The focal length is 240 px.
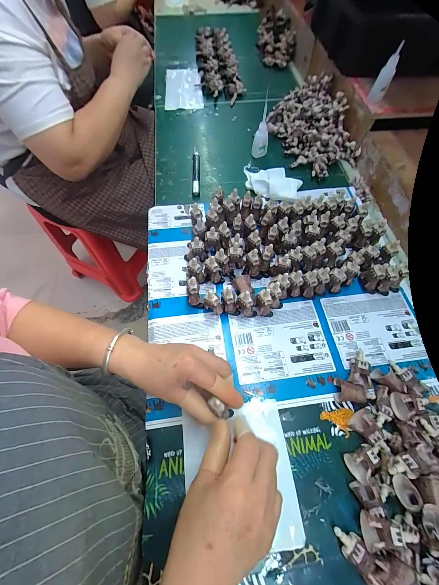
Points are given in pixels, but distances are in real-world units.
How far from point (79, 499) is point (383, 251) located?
1.520 feet

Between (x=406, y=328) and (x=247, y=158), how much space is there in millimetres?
439

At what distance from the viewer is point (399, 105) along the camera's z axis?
0.459 metres

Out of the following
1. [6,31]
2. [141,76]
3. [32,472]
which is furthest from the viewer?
[141,76]

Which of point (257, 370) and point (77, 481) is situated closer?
point (77, 481)

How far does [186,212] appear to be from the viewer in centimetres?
46.2

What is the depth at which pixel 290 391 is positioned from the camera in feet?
1.054

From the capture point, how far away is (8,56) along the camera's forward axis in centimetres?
40.0

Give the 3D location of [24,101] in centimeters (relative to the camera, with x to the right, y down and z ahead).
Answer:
(-35.0, -34.4, 43.5)

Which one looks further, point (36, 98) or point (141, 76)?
point (141, 76)

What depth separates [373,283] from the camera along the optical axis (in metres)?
0.370

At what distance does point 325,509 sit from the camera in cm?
26.6

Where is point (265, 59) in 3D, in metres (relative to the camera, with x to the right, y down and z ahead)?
(0.132, -0.675, 0.700)

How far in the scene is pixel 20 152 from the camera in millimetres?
577

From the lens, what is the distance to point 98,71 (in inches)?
28.43

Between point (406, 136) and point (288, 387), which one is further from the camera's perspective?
point (406, 136)

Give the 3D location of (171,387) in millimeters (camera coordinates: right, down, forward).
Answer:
(-52, 102, 262)

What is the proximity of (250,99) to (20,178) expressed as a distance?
0.636 metres

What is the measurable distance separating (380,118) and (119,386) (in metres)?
0.676

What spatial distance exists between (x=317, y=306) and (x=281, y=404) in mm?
157

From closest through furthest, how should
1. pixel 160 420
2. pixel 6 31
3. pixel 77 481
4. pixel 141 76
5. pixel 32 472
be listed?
pixel 32 472 → pixel 77 481 → pixel 160 420 → pixel 6 31 → pixel 141 76

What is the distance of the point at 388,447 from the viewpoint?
0.285 metres

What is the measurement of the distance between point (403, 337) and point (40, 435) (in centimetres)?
43.6
